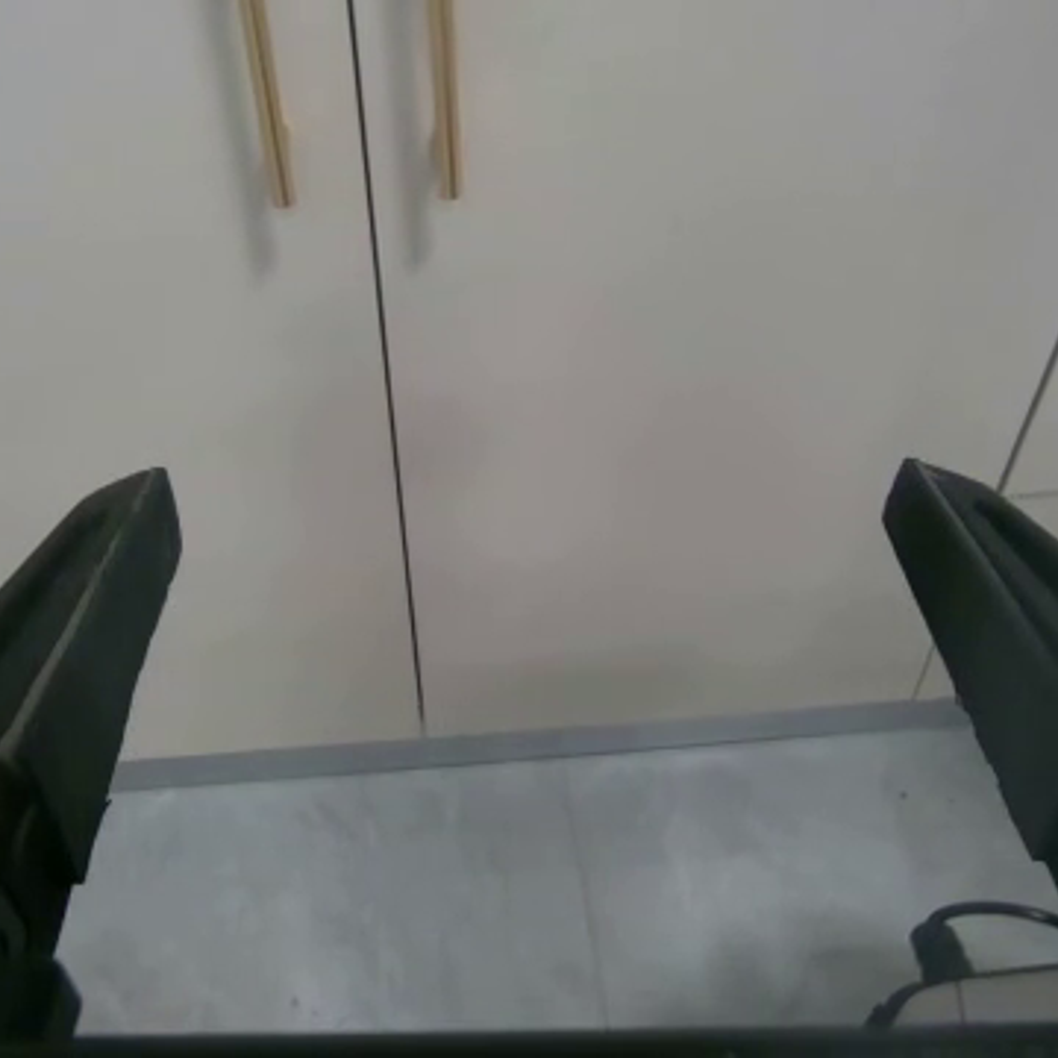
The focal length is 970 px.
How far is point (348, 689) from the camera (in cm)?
73.1
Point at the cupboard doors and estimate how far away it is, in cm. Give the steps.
Location: (709, 351)
Edge pixels: (395, 364), (1041, 364)
Apparent size = 1041 - 395 = 646 px
True size ≈ 40.1 cm
Distance = focal length × true size / apparent size = 970 × 40.1 / 646 = 60.2 cm
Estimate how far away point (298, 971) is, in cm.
74.5
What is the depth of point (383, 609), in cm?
68.1
